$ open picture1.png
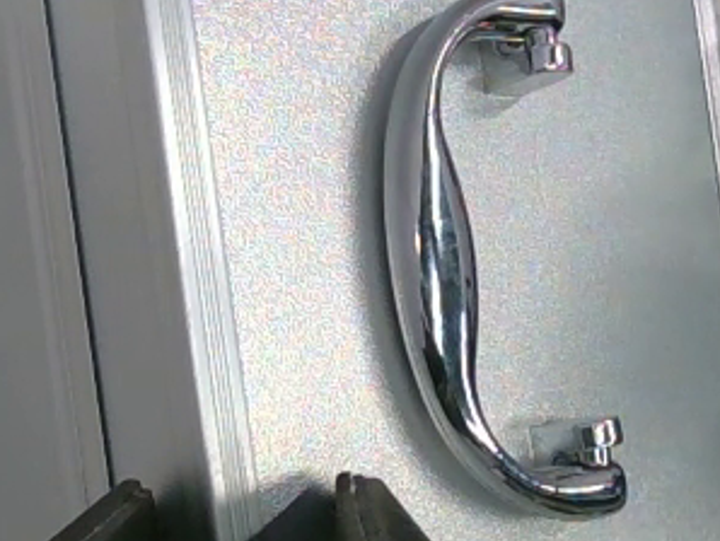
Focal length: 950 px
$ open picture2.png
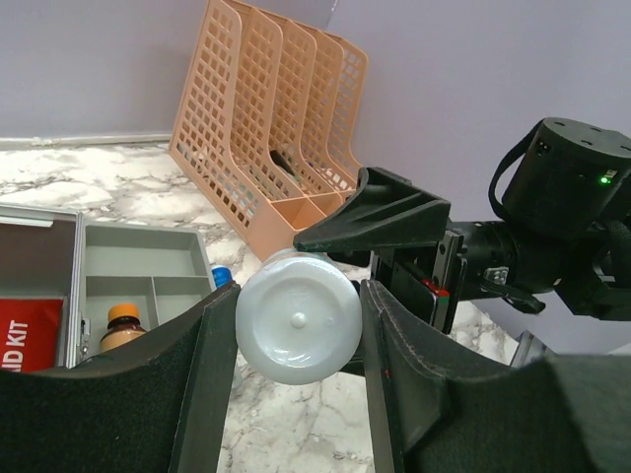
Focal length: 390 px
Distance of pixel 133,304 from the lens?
39.9 cm
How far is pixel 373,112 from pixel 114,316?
66.6 cm
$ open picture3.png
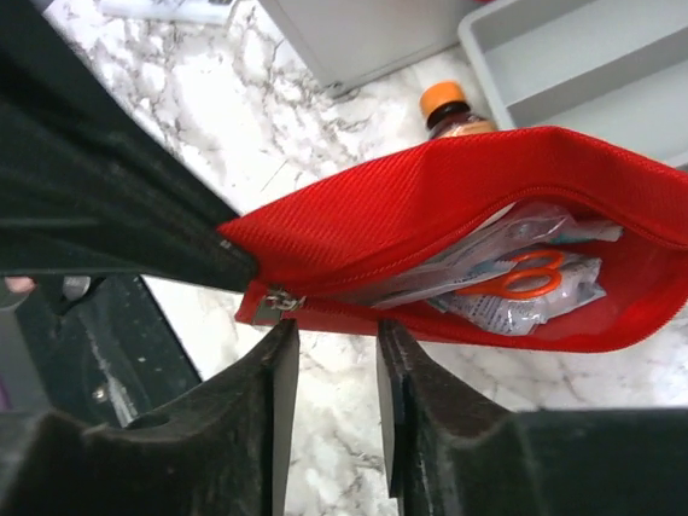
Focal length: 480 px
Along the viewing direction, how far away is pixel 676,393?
23.7 cm
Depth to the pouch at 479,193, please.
13.1 cm
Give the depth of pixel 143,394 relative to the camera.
36.5 cm
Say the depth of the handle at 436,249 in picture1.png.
15.5 cm
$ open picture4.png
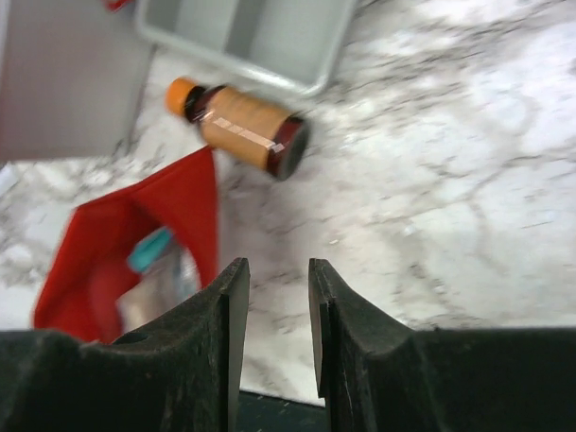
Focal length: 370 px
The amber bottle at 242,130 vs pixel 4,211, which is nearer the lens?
the amber bottle at 242,130
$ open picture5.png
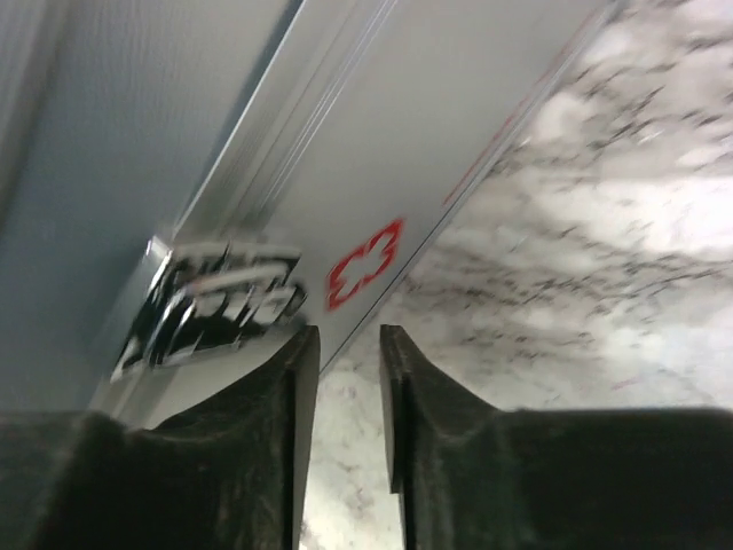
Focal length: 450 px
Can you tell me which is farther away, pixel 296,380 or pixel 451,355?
pixel 451,355
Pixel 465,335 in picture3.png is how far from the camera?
17.8 cm
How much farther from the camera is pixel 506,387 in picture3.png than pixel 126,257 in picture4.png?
4.2 cm
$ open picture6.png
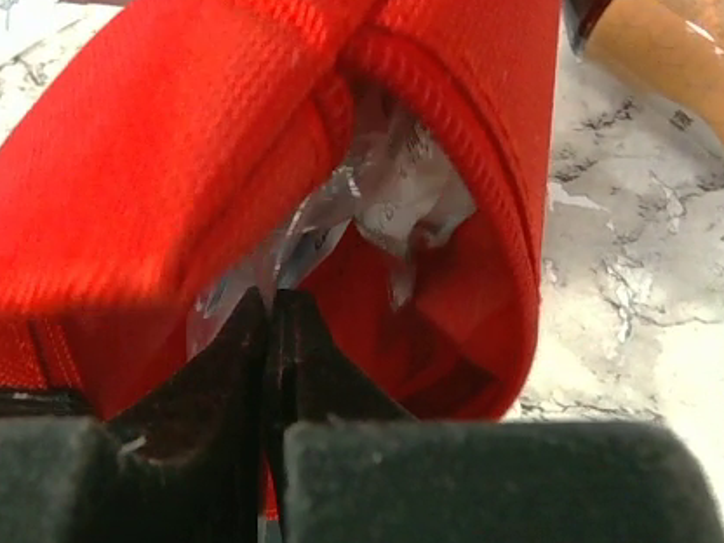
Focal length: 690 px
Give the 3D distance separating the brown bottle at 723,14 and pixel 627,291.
9.3 cm
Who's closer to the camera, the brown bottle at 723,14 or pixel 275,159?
pixel 275,159
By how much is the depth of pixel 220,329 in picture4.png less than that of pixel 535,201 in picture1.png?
9.3 cm
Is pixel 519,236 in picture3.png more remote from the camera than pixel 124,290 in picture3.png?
no
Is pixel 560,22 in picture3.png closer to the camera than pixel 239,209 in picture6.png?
no
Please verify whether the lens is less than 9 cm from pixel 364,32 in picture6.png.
yes
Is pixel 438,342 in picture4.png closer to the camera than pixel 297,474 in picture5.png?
yes
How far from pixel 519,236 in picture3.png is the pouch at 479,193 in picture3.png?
3.8 cm
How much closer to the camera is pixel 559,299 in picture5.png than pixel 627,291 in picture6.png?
5.9 cm
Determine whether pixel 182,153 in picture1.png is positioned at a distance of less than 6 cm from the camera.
no
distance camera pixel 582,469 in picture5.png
3.2 cm
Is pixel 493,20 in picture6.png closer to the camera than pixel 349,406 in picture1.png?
yes
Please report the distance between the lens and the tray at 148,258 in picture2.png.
49.6 cm
